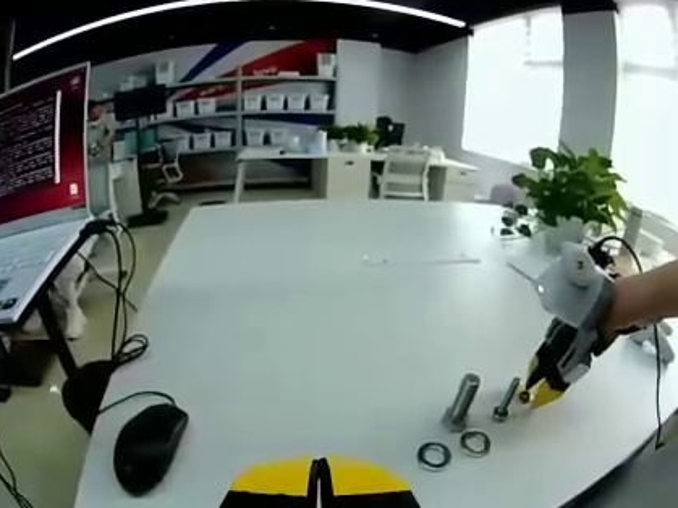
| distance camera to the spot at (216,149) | 475.6 cm. |
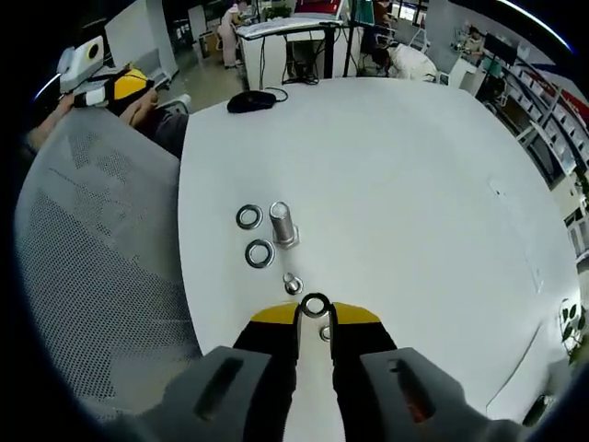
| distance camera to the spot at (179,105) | 78.8 cm. |
